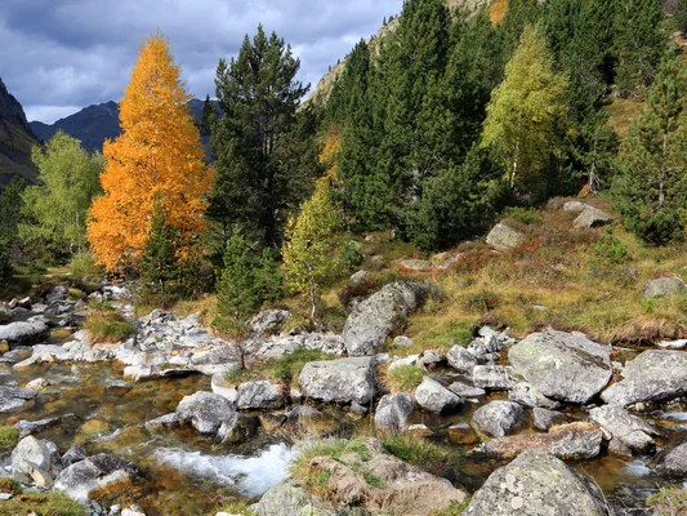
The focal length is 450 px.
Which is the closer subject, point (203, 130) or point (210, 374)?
point (210, 374)

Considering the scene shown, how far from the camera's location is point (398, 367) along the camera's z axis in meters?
15.3

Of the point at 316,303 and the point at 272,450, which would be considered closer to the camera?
the point at 272,450

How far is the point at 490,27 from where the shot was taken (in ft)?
231

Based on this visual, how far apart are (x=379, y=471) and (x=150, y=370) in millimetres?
12288

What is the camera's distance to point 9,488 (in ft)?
26.9

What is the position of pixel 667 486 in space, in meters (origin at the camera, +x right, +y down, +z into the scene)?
(6.43, 4.55, 9.19)

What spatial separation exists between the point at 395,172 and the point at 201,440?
2295cm

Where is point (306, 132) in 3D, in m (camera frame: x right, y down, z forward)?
(-2.42, -8.07, 28.79)

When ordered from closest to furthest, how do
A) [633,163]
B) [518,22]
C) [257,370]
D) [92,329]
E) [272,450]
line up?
1. [272,450]
2. [257,370]
3. [92,329]
4. [633,163]
5. [518,22]

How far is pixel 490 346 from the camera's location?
17688 mm

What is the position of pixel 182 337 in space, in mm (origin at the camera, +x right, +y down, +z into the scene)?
(-7508, 3690, 20661)

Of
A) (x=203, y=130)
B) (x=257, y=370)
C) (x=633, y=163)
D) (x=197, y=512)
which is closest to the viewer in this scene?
(x=197, y=512)

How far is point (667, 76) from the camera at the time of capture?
25.3 metres

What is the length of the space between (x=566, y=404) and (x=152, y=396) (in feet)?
42.8

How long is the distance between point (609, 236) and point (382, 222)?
13.9 meters

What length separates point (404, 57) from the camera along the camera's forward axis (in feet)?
108

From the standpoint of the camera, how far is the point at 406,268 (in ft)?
91.2

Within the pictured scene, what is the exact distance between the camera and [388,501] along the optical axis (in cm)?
683

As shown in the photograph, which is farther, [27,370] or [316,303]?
[316,303]

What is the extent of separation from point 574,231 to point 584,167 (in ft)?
56.5

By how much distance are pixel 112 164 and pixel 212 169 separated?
5857 mm

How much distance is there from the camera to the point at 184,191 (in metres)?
25.6
